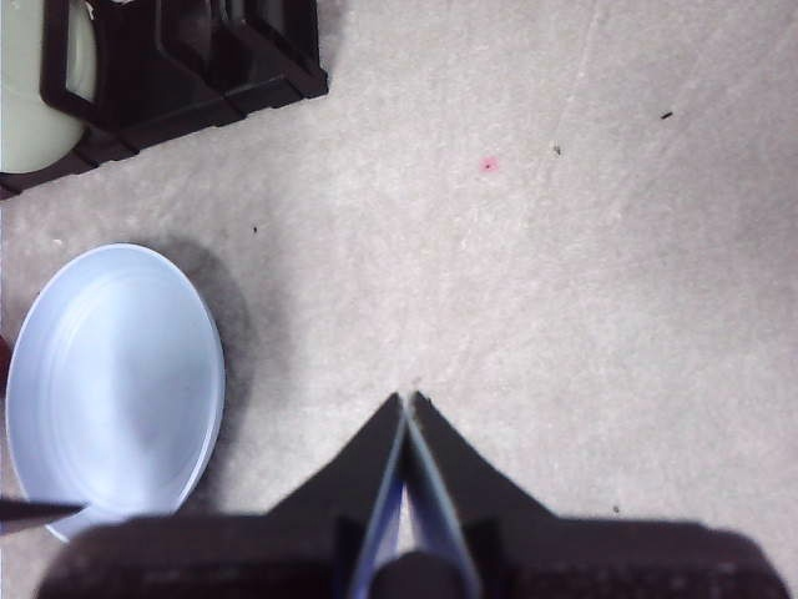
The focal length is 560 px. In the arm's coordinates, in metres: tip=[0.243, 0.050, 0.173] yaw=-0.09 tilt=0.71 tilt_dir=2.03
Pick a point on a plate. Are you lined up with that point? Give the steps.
Plate: pixel (115, 396)
Where the gripper would land if lowered straight down: (541, 417)
Error right in the image ≈ -0.301 m
Error up in the image ≈ 0.013 m
Image right, in the arm's axes = (cos(yaw), sin(yaw)) = (cos(-0.09), sin(-0.09)) = (0.996, -0.090)
Image up, in the arm's axes = (-sin(yaw), cos(yaw)) = (0.090, 0.996)
Move = error right · image right + error up · image up = -0.301 · (0.996, -0.090) + 0.013 · (0.090, 0.996) = (-0.299, 0.040) m
New position = tip + move = (0.243, 0.050) + (-0.299, 0.040) = (-0.056, 0.090) m
Length of the move = √((-0.299)² + 0.040²) = 0.302 m
Lined up (within 0.02 m)? 0.302 ≥ 0.02, so no
